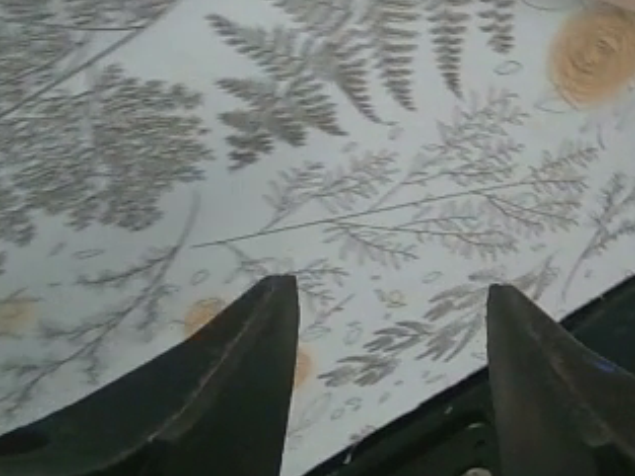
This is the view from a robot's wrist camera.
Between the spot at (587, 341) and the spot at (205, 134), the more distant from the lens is the spot at (587, 341).
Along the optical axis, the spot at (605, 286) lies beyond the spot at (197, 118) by nine centimetres.
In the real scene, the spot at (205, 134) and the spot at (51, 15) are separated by six centimetres, point to point.
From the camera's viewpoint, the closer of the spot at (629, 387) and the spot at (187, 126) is the spot at (629, 387).
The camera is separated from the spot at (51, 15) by twenty-three centimetres.
